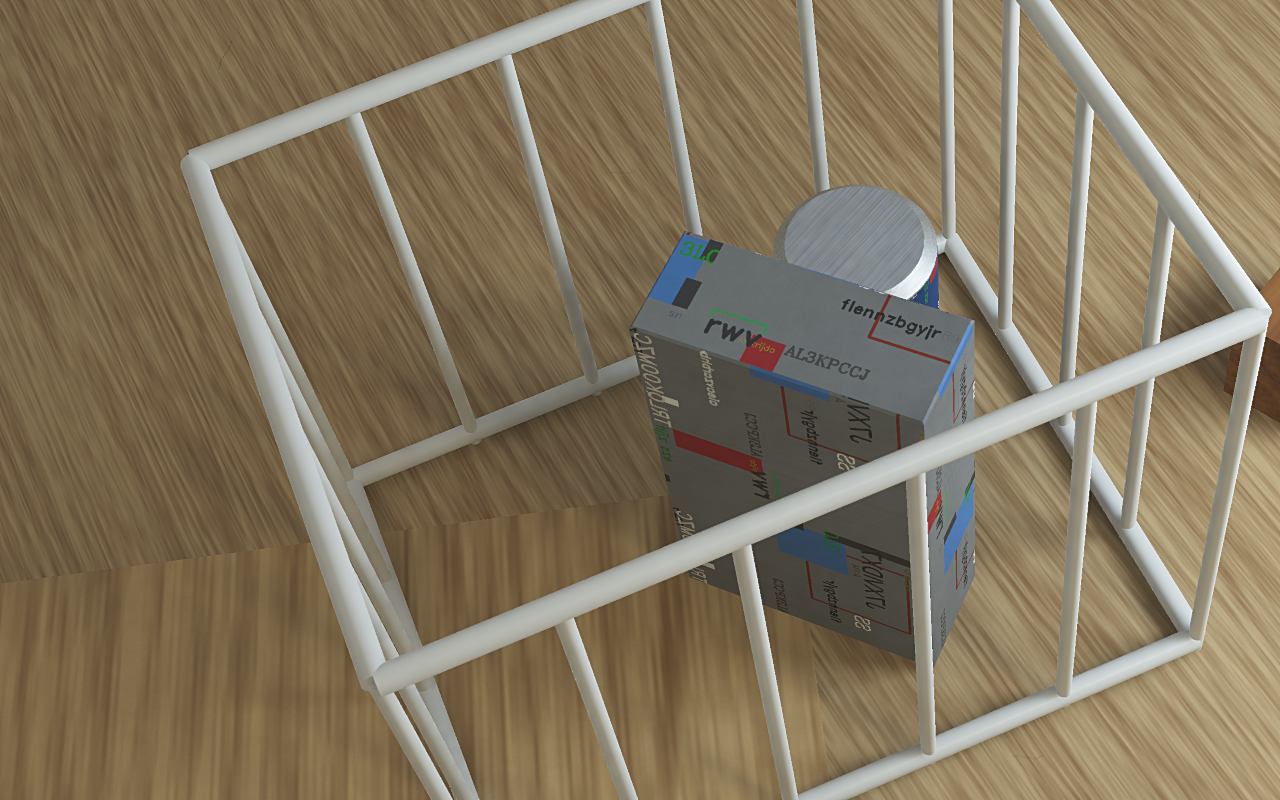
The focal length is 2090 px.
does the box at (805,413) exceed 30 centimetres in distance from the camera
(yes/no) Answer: yes
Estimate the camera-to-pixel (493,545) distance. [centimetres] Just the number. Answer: 78.7
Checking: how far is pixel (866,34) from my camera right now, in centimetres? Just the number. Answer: 89.9
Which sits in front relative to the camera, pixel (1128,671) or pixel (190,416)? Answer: pixel (1128,671)
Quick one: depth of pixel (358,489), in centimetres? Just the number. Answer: 79.8
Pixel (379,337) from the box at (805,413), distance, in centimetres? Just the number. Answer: 27.1
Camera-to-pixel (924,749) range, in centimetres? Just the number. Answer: 70.6
